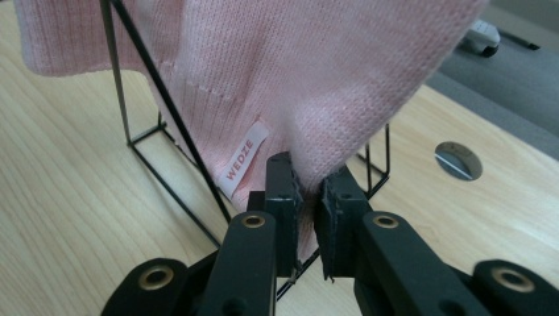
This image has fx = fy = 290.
The spot at (218, 58) is at a depth of 12.7 centimeters.
Measured from the camera, the small white label at pixel (243, 158) is 14.9 centimeters away.
The small white label at pixel (243, 158) and the spot at (75, 99) are 24.6 centimeters apart.
From the lens, the spot at (82, 299) is about 19.3 centimeters away.
Looking through the camera, the spot at (350, 124) is about 8.1 centimeters away.
From the viewpoint of this photo, the spot at (75, 99) is 29.2 centimeters away.
